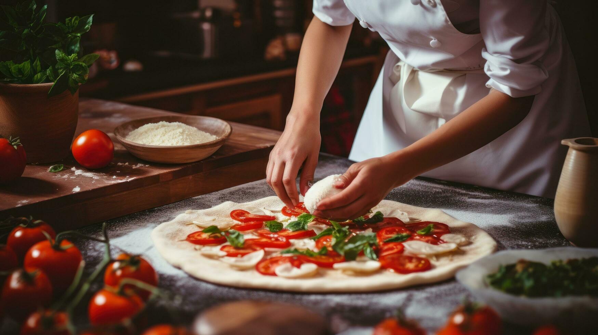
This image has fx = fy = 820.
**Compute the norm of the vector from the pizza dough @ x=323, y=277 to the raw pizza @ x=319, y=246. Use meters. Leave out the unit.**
0.08

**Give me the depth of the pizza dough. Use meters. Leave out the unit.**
1.02

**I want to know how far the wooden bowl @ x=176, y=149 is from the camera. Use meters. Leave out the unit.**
1.28

